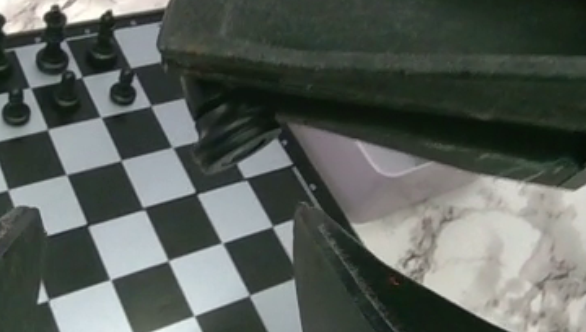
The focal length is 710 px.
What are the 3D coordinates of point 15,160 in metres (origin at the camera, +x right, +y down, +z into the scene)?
(-0.148, -0.003, 0.360)

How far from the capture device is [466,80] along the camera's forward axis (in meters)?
0.113

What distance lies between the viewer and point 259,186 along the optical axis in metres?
0.403

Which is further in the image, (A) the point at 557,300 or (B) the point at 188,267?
(A) the point at 557,300

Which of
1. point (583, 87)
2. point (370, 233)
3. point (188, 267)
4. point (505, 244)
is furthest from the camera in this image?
point (505, 244)

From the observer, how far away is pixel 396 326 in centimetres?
8.7

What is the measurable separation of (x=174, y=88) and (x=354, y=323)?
347 mm

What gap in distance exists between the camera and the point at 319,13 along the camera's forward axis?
12.3 cm

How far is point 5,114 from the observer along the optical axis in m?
0.370

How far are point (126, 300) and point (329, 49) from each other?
0.248 m

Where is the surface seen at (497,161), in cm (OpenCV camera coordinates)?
(4.0, -0.1, 14.5)

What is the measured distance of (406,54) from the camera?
12.1 centimetres

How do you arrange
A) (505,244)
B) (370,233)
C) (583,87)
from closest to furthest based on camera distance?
(583,87)
(370,233)
(505,244)

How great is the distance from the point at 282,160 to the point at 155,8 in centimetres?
15.3

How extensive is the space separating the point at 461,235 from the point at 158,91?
0.672ft

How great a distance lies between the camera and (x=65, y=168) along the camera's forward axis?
0.368 metres

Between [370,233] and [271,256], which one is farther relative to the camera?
[370,233]

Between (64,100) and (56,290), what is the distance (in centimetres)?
11.5

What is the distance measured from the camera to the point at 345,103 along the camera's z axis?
0.457ft

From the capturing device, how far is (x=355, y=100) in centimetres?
12.6

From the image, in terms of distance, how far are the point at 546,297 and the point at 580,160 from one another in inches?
12.90

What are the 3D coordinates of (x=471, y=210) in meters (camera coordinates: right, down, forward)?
(0.110, 0.028, 0.465)

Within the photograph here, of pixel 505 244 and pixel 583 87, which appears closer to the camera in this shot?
pixel 583 87
